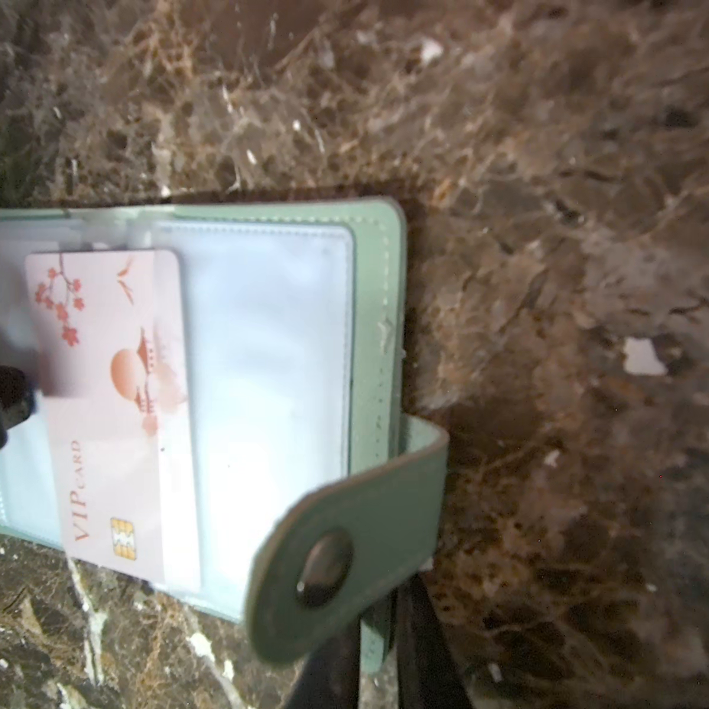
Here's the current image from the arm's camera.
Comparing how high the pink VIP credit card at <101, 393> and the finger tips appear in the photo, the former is higher.
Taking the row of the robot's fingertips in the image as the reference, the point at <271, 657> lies below it.
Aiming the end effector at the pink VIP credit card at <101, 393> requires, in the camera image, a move up.
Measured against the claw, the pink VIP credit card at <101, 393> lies left.
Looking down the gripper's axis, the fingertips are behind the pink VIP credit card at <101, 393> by 34mm.
